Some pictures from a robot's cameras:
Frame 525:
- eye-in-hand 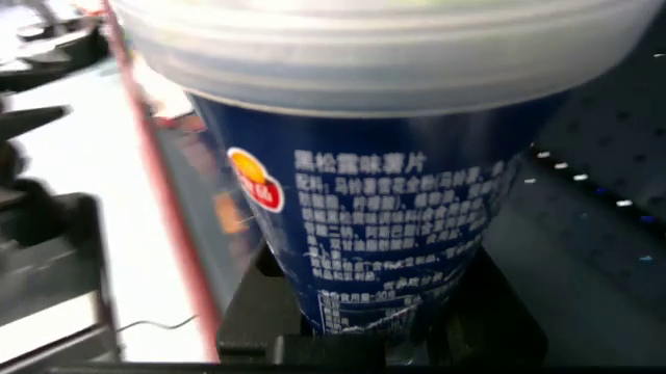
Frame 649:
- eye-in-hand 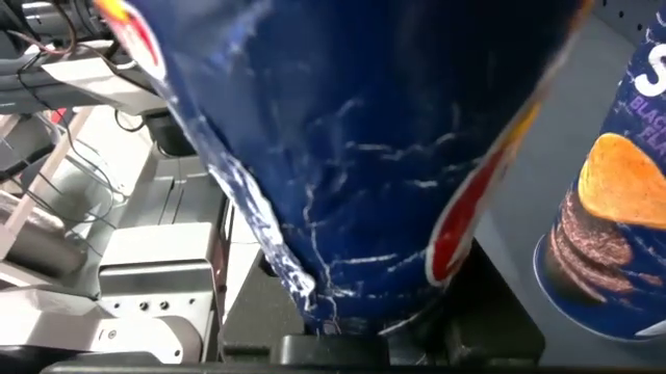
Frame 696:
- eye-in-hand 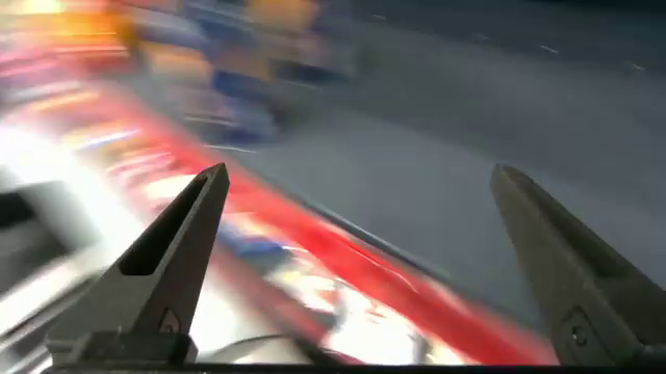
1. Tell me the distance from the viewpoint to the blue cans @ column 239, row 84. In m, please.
0.334
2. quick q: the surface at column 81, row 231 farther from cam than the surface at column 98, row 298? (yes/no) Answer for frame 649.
Yes
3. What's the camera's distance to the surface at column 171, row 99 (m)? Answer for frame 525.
0.487
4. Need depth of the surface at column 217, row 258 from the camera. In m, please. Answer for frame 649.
0.414
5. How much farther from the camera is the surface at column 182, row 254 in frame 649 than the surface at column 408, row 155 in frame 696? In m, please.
0.102
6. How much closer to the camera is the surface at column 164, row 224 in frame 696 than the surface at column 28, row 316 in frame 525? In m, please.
0.335
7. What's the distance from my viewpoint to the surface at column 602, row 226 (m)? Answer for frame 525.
0.287
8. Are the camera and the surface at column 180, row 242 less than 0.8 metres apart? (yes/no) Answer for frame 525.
Yes
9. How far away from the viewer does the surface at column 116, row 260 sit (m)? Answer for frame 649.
0.406
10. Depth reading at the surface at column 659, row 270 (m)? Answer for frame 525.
0.264
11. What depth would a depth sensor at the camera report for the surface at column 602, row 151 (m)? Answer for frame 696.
0.259
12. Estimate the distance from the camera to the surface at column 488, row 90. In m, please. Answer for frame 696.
0.323
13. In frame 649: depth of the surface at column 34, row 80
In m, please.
0.399
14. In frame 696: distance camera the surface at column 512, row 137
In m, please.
0.285
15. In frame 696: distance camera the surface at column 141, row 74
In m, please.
0.450
